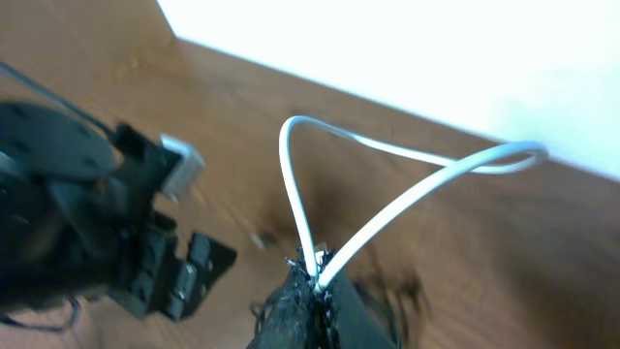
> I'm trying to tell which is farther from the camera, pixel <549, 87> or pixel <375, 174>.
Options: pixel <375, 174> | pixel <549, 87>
pixel <375, 174>
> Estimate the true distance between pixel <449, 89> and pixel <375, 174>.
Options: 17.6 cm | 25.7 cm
17.6 cm
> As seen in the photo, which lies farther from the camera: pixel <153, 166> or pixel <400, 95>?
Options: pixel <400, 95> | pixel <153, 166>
pixel <400, 95>
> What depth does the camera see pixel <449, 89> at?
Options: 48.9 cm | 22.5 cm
48.9 cm
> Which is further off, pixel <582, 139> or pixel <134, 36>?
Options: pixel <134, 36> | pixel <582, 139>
pixel <134, 36>
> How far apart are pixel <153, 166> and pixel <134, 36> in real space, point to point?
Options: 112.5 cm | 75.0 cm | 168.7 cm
75.0 cm
